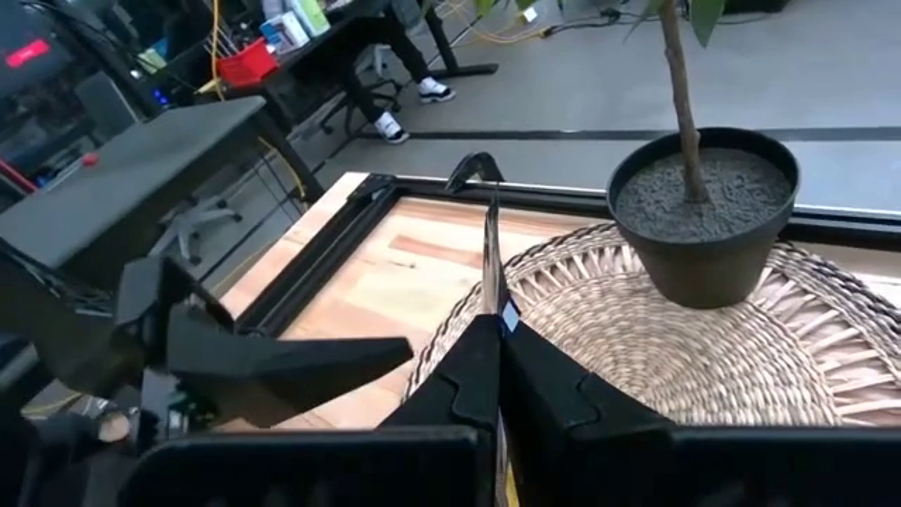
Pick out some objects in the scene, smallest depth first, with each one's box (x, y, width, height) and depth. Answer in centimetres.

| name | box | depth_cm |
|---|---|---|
| woven placemat | [407, 224, 494, 201] | 30.6 |
| black plant pot | [608, 128, 192, 180] | 30.7 |
| potted plant | [608, 0, 192, 308] | 31.4 |
| gray desk | [0, 97, 322, 192] | 72.6 |
| red box | [217, 38, 62, 49] | 205.9 |
| white black shoe | [373, 111, 37, 34] | 295.8 |
| office chair | [149, 194, 93, 72] | 298.8 |
| white black shoe | [417, 77, 39, 27] | 320.2 |
| office chair | [320, 45, 83, 93] | 382.9 |

